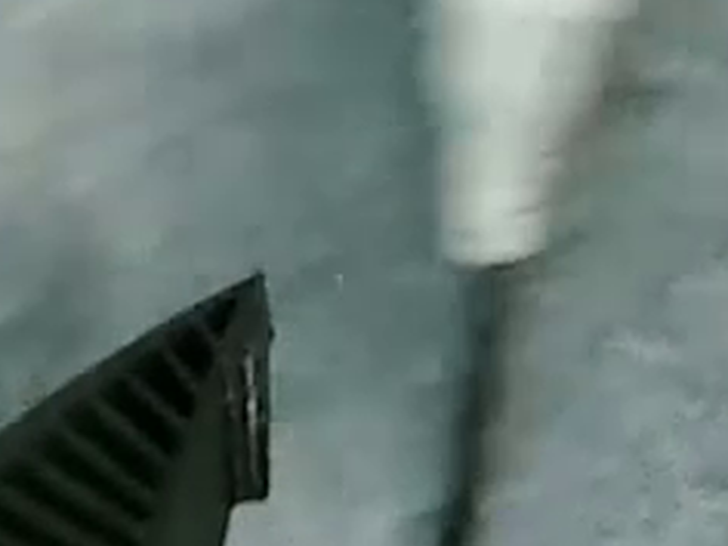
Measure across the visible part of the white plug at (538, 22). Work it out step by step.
Real size ≈ 2.4 cm
Endpoints: (426, 37), (634, 10)
Apparent size = sqrt((634 - 426)^2 + (37 - 10)^2) = 210 px
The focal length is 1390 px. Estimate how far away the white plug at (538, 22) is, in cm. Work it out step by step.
Depth = focal length * real size / apparent size = 1390 * 2.4 / 210 = 15.9 cm
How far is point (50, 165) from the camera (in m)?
0.168
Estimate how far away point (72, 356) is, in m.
0.180
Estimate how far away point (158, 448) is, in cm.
10.6
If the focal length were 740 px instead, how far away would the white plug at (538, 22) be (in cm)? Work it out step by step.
Depth = focal length * real size / apparent size = 740 * 2.4 / 210 = 8.5 cm
